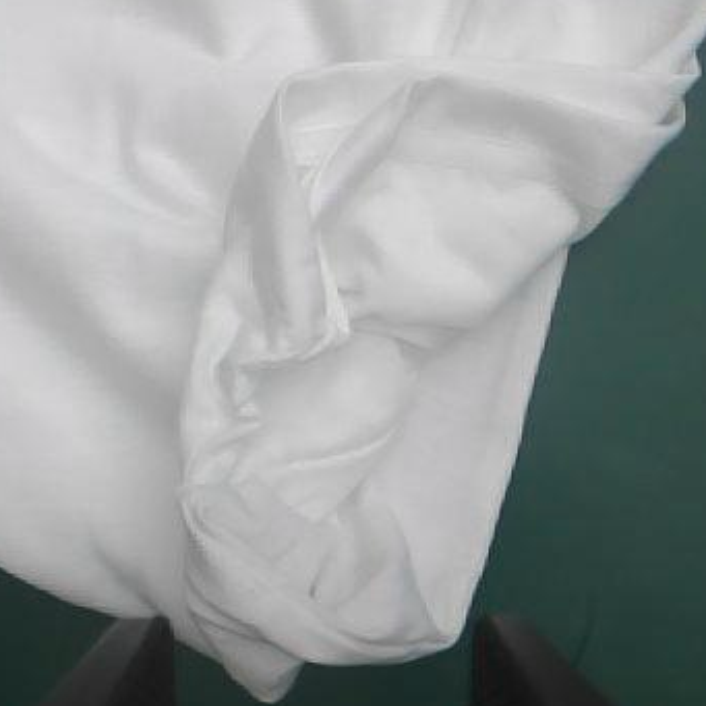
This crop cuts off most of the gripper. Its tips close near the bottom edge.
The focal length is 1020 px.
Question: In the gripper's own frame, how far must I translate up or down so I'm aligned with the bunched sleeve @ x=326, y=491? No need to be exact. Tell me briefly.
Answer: The gripper should go 31mm down.

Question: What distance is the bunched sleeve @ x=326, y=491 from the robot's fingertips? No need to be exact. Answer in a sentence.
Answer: The gap from the gripper tips to the bunched sleeve @ x=326, y=491 is around 127mm.

